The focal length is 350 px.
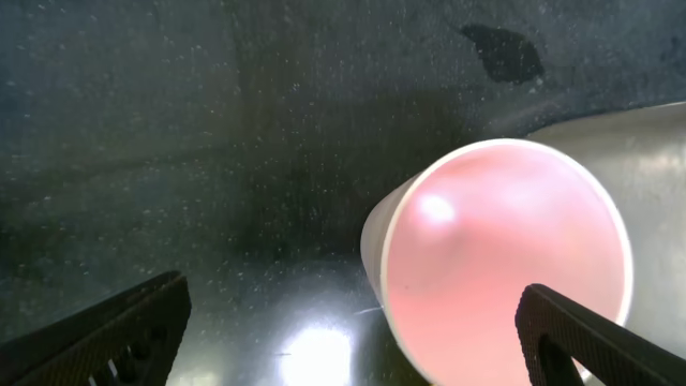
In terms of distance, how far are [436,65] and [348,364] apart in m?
0.174

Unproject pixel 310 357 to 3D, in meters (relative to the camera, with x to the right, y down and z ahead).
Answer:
(-0.014, 0.084, 0.177)

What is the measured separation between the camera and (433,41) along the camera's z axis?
20.6cm

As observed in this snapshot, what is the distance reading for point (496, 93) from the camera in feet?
0.692

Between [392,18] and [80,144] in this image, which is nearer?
[80,144]

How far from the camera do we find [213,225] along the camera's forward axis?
0.573 feet

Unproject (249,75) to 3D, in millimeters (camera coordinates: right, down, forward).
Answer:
(-47, -63, 185)

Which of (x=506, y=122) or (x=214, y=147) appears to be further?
(x=506, y=122)

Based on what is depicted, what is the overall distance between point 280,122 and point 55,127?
10.8cm

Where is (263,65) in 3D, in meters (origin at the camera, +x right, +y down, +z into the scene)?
(-0.040, -0.069, 0.186)

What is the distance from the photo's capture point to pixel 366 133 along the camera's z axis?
0.193 metres

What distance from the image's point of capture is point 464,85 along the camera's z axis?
8.16 inches

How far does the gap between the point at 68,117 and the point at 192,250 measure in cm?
8.8

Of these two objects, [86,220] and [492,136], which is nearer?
[86,220]

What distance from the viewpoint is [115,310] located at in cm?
7.3

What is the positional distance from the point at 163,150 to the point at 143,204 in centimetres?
2.8

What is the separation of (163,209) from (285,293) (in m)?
0.074

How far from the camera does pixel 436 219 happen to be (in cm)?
18.3

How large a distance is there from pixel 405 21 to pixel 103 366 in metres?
0.212

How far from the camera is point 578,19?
226 millimetres

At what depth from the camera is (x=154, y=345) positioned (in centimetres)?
8.3
